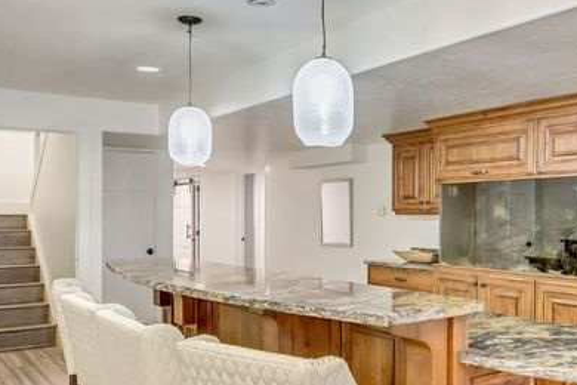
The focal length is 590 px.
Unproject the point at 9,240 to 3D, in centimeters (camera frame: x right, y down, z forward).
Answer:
(-353, 62, 776)

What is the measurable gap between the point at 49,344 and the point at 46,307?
51 cm

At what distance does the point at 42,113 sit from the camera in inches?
211

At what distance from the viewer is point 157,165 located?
6.85 meters

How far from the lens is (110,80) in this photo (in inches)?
191

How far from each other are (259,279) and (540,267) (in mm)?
2506

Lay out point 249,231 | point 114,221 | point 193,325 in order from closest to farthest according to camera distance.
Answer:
point 193,325 < point 114,221 < point 249,231

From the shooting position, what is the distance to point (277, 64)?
405cm

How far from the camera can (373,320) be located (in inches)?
60.0

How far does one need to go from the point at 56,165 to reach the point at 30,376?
8.43 feet

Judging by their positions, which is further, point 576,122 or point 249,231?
point 249,231

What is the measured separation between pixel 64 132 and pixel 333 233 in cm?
303

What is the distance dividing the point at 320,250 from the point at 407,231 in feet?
5.12

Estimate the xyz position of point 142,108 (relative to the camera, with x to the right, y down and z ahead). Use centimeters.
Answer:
(-140, -80, 587)

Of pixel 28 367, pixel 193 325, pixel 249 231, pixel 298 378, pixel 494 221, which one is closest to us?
pixel 298 378

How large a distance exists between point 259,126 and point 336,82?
3.00 meters

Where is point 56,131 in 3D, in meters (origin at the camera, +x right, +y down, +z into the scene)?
(-2.07, -0.54, 5.48)

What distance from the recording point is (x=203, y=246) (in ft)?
33.9

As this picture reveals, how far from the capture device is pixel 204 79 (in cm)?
470

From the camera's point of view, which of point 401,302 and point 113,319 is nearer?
point 401,302

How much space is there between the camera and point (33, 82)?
492cm

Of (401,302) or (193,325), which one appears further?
(193,325)

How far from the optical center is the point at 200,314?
313cm
